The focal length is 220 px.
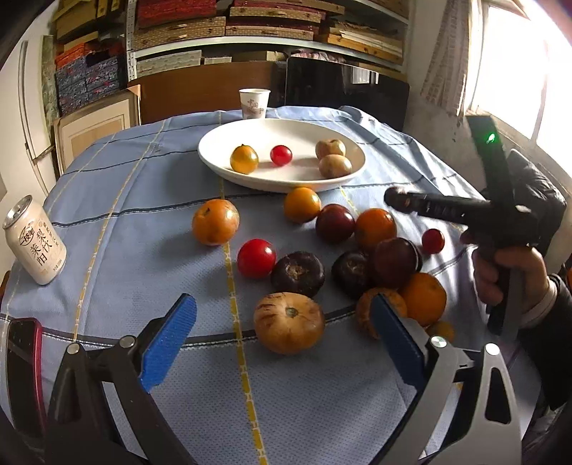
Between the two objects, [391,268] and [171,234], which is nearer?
[391,268]

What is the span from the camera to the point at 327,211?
0.675 ft

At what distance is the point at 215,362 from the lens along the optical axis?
0.131m

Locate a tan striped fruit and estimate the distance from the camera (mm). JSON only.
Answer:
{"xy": [289, 323], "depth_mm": 129}

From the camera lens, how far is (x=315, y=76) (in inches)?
41.14

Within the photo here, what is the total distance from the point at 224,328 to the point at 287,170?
231 millimetres

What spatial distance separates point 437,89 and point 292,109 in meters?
1.301

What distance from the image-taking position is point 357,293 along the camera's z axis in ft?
0.556

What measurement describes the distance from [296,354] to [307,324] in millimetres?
31

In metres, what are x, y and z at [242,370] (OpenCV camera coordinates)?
(-0.028, 0.092, 0.129)

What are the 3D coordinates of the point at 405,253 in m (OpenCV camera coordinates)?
(0.092, 0.013, 0.145)

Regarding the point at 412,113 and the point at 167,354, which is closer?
the point at 167,354

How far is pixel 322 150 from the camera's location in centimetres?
30.8

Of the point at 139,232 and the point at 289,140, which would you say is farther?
the point at 289,140

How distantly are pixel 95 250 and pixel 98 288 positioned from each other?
56mm

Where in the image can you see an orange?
[365,311]

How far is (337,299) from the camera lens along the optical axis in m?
0.176

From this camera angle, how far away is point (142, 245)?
0.647 ft

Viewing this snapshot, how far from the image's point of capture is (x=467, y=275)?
0.636 ft
